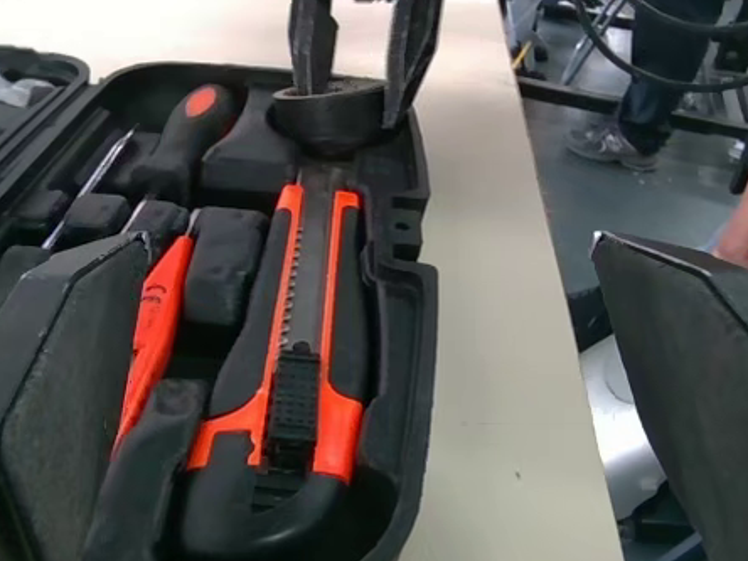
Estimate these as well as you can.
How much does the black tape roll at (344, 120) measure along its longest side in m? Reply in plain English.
Tip to tip, the black tape roll at (344, 120) measures about 0.048 m.
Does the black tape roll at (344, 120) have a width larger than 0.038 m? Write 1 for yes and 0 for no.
0
